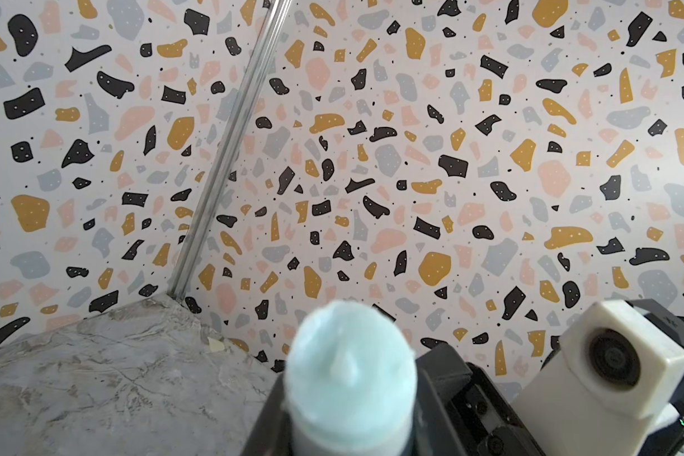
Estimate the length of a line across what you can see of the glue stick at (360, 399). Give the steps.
Real size ≈ 2.2 cm
Edge pixels: (286, 399), (414, 399)
Apparent size = 414 - 286 = 128 px
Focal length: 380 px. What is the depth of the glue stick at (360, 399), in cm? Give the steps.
Distance from the camera = focal length × real size / apparent size = 380 × 2.2 / 128 = 6.5 cm
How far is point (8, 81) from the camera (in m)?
0.436
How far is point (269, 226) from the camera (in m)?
0.808
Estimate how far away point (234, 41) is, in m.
0.729
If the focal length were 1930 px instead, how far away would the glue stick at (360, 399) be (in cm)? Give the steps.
Distance from the camera = focal length × real size / apparent size = 1930 × 2.2 / 128 = 33.2 cm
